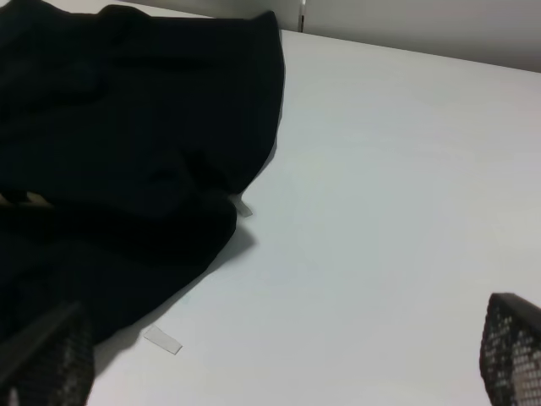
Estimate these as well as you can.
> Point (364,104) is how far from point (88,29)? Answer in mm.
324 mm.
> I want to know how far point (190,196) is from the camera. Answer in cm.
41.7 cm.
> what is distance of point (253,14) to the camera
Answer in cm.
67.0 cm.
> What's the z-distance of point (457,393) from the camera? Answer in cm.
37.1 cm.
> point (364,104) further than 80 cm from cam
No.
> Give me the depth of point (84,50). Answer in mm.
570 mm.
